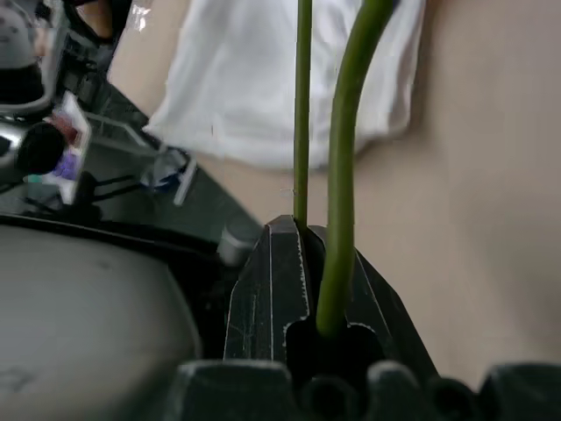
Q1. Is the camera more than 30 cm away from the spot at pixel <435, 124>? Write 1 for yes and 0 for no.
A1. 0

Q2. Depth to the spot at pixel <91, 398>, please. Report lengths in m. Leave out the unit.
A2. 0.20

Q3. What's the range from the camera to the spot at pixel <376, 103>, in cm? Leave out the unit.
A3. 17

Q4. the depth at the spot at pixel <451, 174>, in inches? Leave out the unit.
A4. 6

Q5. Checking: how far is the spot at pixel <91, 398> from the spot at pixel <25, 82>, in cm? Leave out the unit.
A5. 34

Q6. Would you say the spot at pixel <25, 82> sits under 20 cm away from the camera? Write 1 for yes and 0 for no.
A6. 0

